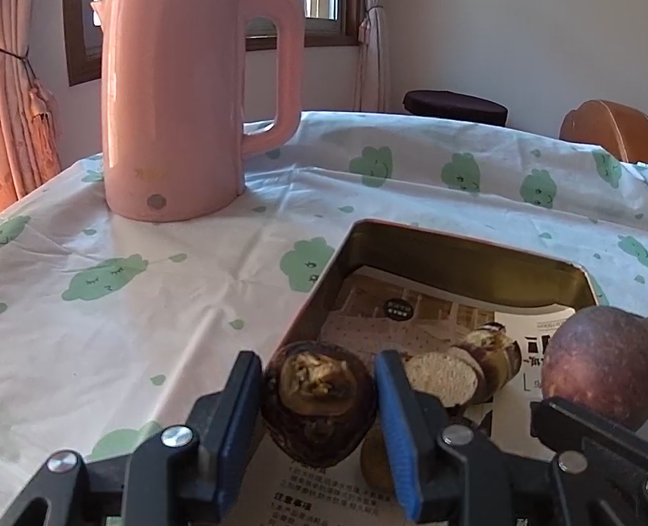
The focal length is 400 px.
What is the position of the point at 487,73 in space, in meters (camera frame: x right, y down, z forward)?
(1.036, -1.191, 2.110)

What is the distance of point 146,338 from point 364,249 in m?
0.14

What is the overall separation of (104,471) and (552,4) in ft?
8.87

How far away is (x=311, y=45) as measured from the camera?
5.626ft

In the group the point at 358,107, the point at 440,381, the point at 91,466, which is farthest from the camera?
the point at 358,107

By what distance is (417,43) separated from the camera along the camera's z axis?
7.179ft

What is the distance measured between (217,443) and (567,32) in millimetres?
2667

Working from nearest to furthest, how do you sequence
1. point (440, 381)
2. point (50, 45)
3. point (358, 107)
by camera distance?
point (440, 381) < point (50, 45) < point (358, 107)

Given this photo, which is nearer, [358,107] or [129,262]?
[129,262]

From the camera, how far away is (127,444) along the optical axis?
14.7 cm

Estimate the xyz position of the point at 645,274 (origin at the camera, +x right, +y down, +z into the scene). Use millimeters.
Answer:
(302, 11, 277)

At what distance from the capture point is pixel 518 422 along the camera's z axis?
16.4 centimetres

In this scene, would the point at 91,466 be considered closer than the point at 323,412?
Yes

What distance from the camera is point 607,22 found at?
1561mm

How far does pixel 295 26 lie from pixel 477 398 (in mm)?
321

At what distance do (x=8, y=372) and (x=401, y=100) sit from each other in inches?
101.84

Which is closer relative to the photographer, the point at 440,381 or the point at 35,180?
the point at 440,381

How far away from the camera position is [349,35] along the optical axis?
2028mm

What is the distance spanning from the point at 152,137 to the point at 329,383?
0.889ft

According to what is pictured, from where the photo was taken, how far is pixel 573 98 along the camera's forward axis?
1.93 metres

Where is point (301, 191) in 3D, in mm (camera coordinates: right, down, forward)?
(-22, -69, 372)

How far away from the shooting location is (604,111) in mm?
1193

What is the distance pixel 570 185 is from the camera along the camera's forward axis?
37.7 centimetres
